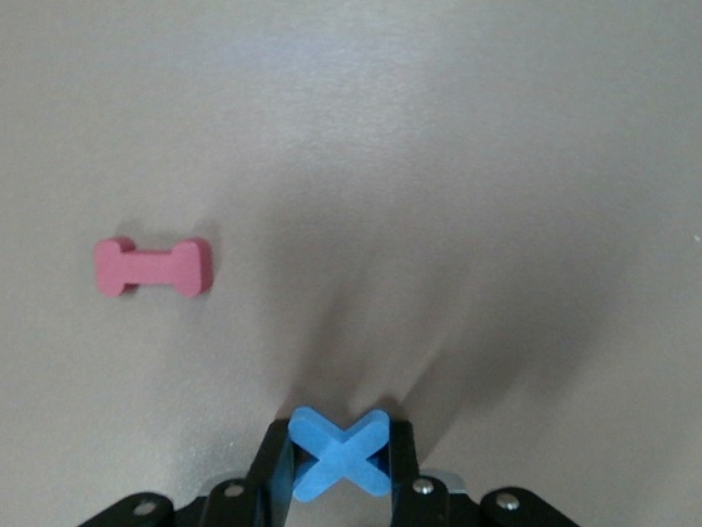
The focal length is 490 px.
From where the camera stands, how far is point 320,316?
0.493 feet

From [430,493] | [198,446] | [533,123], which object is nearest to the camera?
[430,493]

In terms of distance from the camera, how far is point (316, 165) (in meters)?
0.143

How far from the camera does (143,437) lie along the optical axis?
16.0cm

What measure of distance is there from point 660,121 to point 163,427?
0.179 meters

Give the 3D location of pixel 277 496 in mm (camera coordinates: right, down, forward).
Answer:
(-20, 63, 131)

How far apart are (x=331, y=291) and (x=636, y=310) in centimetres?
9.4

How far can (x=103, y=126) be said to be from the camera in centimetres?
14.5

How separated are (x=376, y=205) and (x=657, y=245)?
85 millimetres

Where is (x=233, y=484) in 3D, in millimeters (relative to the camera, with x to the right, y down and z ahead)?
(-28, 54, 118)

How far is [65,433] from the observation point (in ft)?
0.528

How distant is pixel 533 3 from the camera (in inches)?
5.23

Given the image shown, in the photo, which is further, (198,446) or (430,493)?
(198,446)

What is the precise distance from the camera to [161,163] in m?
0.146

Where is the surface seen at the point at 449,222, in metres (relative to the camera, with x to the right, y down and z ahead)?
(0.029, -0.012, 0.144)

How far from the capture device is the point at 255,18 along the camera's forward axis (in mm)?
138

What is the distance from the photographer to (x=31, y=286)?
154 millimetres

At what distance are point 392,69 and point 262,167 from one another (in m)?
0.047

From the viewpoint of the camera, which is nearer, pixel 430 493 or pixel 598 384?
pixel 430 493

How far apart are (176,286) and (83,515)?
90 millimetres

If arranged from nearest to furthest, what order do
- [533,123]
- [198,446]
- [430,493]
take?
[430,493]
[533,123]
[198,446]

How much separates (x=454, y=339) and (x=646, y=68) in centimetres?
9.6
